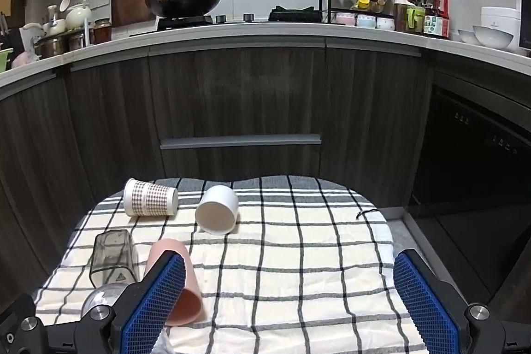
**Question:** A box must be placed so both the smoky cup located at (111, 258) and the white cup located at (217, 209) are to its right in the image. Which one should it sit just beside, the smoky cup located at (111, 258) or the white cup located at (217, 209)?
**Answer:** the smoky cup

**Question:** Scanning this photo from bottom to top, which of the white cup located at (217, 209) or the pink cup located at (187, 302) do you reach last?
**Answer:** the white cup

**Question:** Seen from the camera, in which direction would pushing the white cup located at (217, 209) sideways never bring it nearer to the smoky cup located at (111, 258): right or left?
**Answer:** right

